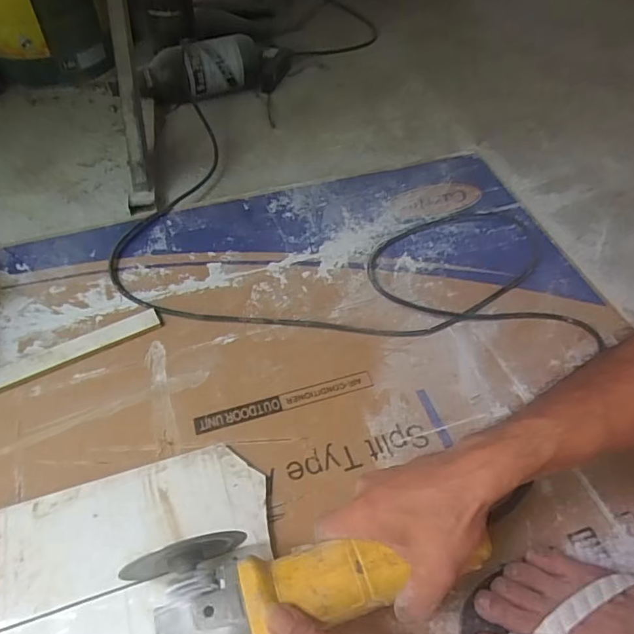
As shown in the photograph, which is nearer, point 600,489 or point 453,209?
point 600,489

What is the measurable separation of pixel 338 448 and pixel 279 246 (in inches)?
11.39

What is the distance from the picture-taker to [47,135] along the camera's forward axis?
30.87 inches

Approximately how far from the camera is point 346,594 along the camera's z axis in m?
0.359

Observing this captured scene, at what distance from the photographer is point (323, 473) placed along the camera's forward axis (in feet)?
1.601

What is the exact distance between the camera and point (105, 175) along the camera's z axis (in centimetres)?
73.5

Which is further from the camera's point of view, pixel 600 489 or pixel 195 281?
pixel 195 281

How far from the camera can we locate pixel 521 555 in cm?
45.8

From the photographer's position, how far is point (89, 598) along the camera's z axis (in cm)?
39.8

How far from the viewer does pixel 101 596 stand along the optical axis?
399 millimetres

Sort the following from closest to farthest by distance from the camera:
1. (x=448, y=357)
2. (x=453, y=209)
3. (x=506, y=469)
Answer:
(x=506, y=469) → (x=448, y=357) → (x=453, y=209)

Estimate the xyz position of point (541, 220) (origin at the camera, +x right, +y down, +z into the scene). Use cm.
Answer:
(33.2, -14.4, 73.6)

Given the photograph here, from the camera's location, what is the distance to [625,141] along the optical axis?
2.829 feet

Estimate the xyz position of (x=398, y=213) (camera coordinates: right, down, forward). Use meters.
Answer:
(0.118, -0.153, 0.711)

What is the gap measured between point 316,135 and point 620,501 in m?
0.667

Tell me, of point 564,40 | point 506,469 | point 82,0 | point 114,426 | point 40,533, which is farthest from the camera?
point 564,40

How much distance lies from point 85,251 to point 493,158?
2.167 feet

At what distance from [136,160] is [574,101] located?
80.9cm

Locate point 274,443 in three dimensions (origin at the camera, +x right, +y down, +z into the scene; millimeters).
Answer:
(-45, 131, 501)

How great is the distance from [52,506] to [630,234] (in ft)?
2.689

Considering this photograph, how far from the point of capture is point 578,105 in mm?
926

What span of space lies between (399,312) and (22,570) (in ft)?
1.539

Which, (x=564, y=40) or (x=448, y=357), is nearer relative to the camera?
(x=448, y=357)
